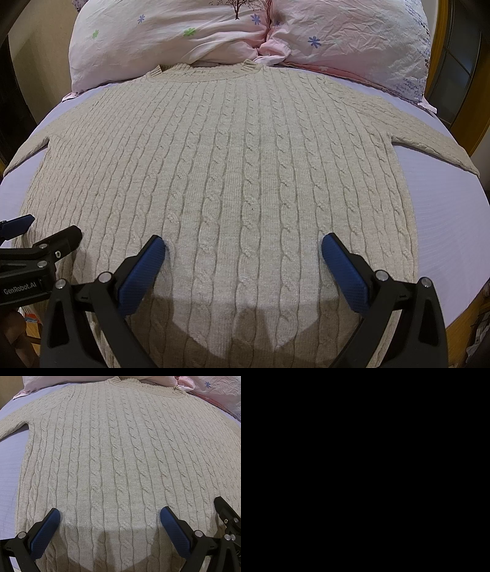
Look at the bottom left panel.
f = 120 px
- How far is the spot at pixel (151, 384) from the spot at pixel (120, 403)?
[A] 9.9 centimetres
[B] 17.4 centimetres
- [B]
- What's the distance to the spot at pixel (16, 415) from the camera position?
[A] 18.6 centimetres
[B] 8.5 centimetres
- [A]
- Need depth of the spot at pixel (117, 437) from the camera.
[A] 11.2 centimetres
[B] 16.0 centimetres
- [B]
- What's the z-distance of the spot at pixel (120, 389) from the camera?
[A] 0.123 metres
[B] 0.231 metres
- [B]
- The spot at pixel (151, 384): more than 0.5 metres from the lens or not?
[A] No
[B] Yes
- [A]
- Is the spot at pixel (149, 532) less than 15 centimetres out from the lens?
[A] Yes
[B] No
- [A]
